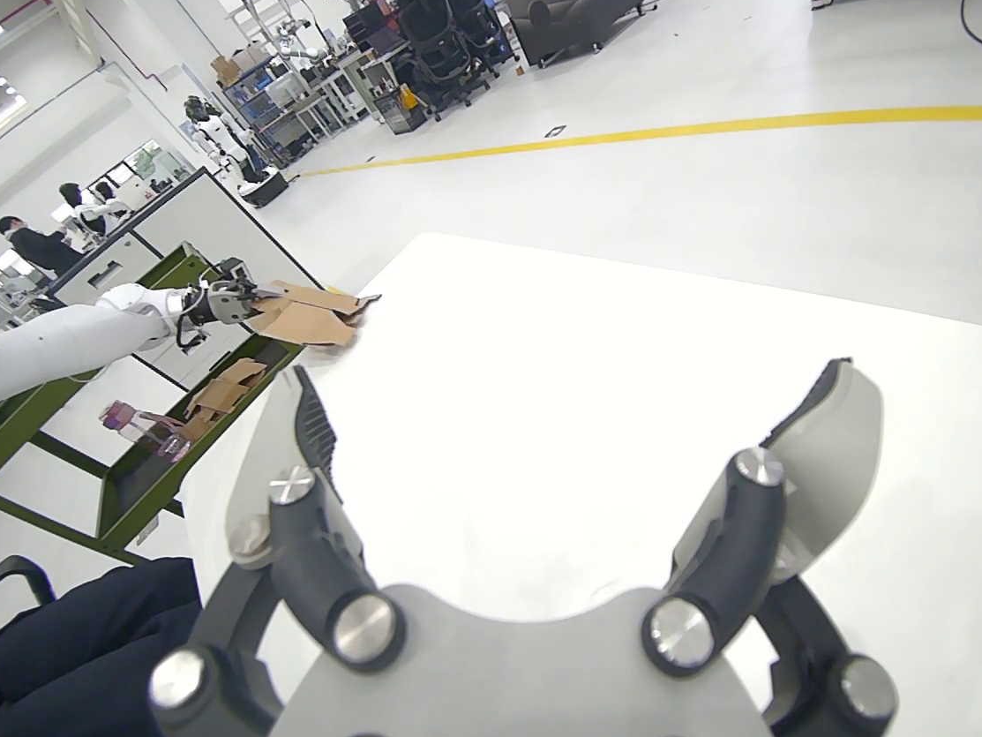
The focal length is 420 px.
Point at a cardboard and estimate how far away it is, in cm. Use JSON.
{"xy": [302, 317], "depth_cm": 67.9}
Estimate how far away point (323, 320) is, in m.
0.68
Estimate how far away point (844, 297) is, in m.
1.02
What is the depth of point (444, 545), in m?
0.36
